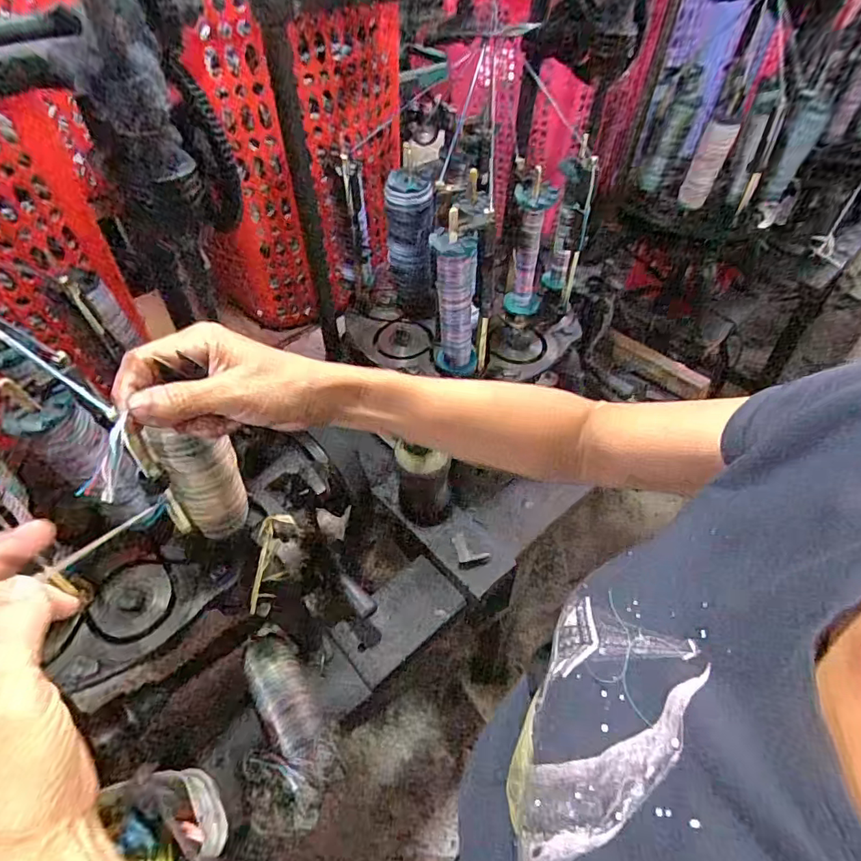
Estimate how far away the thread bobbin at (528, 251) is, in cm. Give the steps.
Edges: (539, 166), (513, 316)
Actual size ≈ 17.9 cm
Size in the image = √((539 − 513)² + (316 − 166)²) = 152 px
Focal length ≈ 520 px
Distance from the camera = focal length × actual size ÷ size in the image = 520 × 17.9 ÷ 152 = 61.2 cm
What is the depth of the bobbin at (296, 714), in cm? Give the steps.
Edges: (285, 633), (296, 830)
Actual size ≈ 20.6 cm
Size in the image = √((296 − 285)² + (830 − 633)²) = 197 px
Distance from the camera = focal length × actual size ÷ size in the image = 520 × 20.6 ÷ 197 = 54.4 cm
